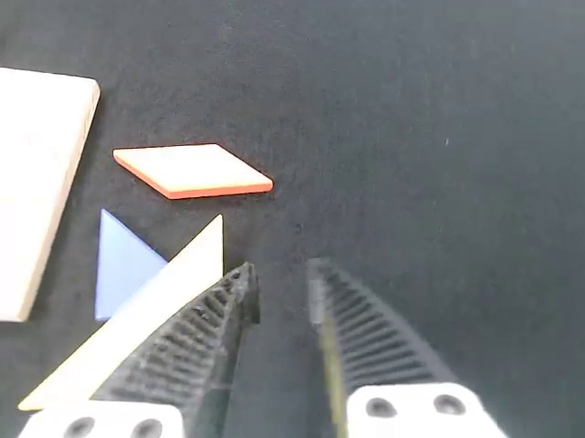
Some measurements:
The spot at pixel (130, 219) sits 0.183 metres from the camera.
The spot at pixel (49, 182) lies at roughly 0.181 metres from the camera.
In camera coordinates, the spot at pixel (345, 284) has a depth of 0.117 metres.
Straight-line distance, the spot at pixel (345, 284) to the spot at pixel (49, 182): 0.140 metres.
